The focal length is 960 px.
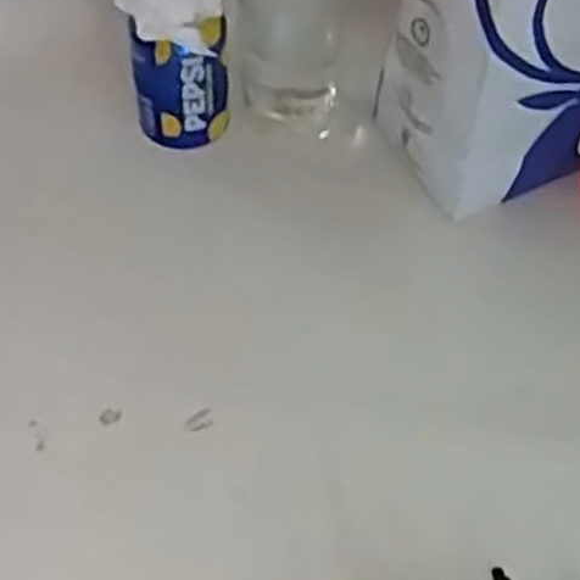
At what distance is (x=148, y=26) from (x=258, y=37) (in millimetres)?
112

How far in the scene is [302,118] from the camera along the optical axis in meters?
0.724

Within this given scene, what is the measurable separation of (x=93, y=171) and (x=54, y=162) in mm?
30

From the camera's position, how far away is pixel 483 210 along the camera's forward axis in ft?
2.235

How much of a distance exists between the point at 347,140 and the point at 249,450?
0.256 metres

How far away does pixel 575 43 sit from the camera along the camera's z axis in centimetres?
57.0

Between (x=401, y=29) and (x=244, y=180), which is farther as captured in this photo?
(x=244, y=180)

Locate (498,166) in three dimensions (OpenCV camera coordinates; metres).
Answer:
(0.143, -0.085, 0.650)

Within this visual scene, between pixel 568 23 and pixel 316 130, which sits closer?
pixel 568 23

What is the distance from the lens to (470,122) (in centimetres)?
60.7

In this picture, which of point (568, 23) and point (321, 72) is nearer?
point (568, 23)

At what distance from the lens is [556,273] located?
647 millimetres

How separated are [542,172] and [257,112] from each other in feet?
0.705

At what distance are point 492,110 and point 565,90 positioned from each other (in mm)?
51

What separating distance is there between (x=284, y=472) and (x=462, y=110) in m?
0.251

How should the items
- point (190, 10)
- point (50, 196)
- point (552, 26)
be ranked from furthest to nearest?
1. point (50, 196)
2. point (190, 10)
3. point (552, 26)

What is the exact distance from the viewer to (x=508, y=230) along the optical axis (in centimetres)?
66.8

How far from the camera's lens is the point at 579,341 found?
0.624 metres

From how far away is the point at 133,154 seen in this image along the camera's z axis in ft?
2.342

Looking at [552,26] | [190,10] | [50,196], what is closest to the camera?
[552,26]

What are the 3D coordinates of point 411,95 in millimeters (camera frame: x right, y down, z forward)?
(81, -130, 636)

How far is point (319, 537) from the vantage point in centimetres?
56.7

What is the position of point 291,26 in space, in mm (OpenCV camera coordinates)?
(1, -200, 728)
